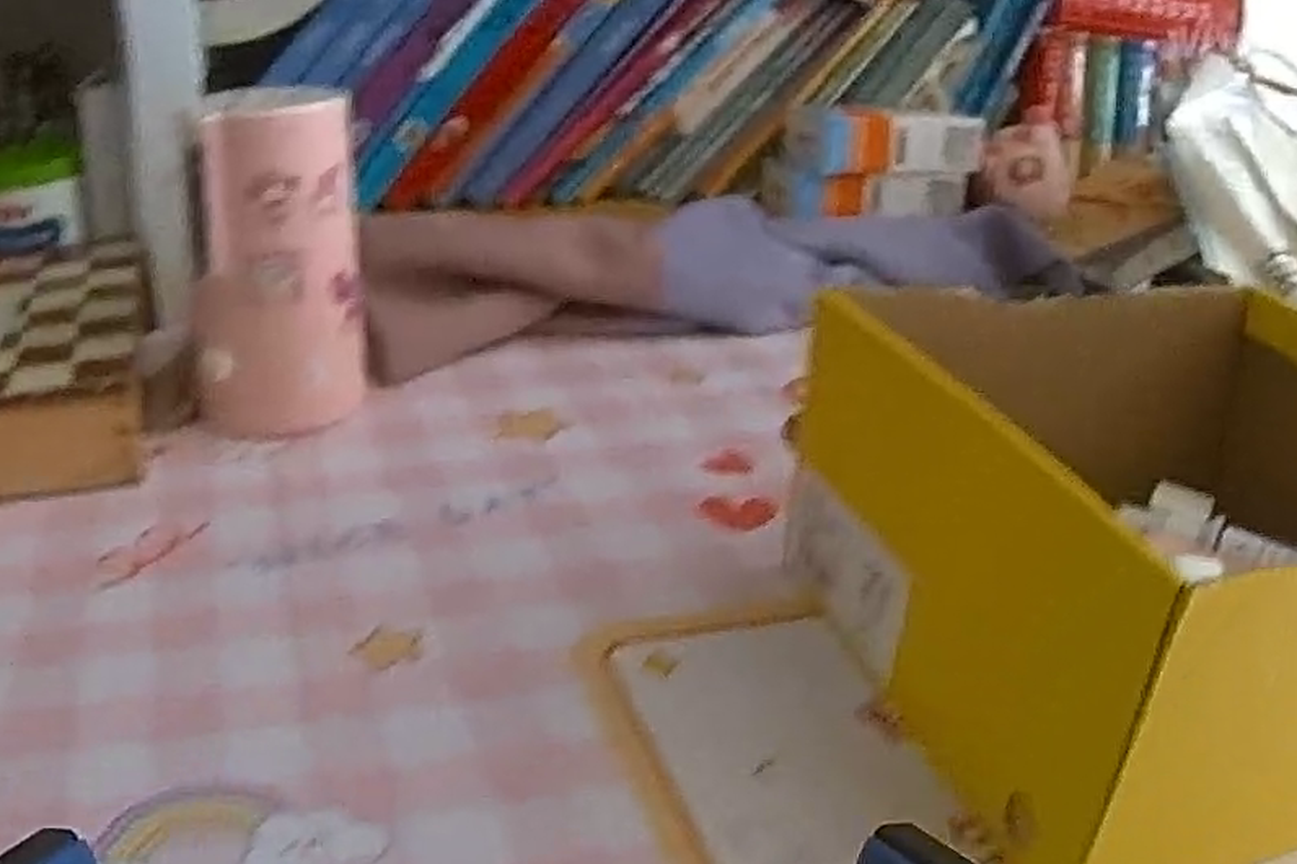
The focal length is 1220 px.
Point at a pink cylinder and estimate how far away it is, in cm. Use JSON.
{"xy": [281, 328], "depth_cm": 55.3}
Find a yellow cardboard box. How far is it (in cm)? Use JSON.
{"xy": [1159, 732], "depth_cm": 26.6}
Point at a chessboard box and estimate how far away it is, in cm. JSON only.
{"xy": [54, 416], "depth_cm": 51.5}
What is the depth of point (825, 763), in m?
0.37
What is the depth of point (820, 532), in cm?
43.9
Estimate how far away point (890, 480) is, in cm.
38.2
